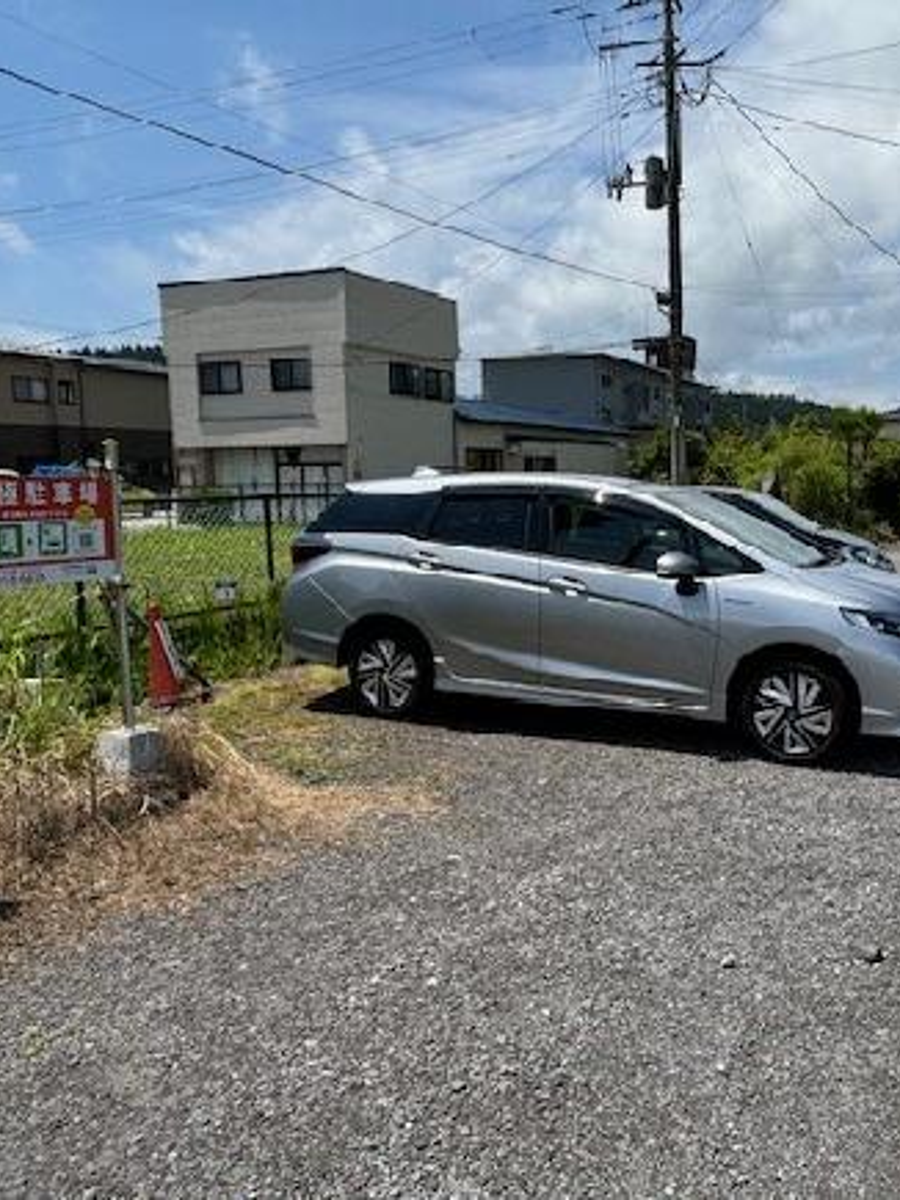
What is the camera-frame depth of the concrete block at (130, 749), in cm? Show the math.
Edges: (95, 752), (167, 752)
Actual size across the view ≈ 33.0 cm
Apparent size = 167 - 95 = 72 px
Focal length ≈ 1170 px
Distance from the camera = focal length × actual size / apparent size = 1170 × 33.0 / 72 = 536.2 cm
